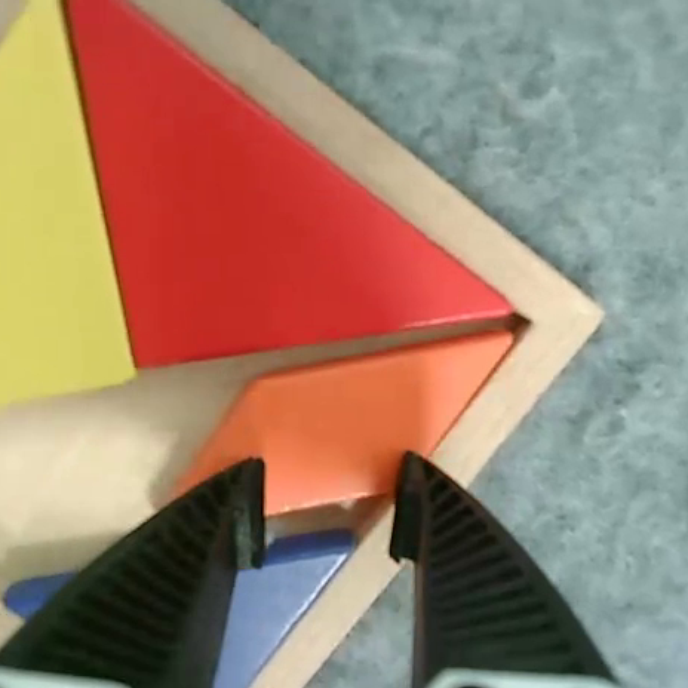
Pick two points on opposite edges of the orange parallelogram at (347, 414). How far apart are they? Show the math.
True size: about 2.7 cm
Edge pixels: (337, 361), (364, 497)
Size in pixels = sqrt((364 - 337)^2 + (497 - 361)^2) = 139 px
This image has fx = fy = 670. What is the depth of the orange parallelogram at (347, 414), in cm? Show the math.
Depth = focal length * true size / size in pixels = 670 * 2.7 / 139 = 13.0 cm
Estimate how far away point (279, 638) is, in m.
0.134
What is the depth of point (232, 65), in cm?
11.4
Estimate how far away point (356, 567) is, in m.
0.131
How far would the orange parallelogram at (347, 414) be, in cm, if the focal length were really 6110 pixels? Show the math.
Depth = focal length * true size / size in pixels = 6110 * 2.7 / 139 = 118.7 cm
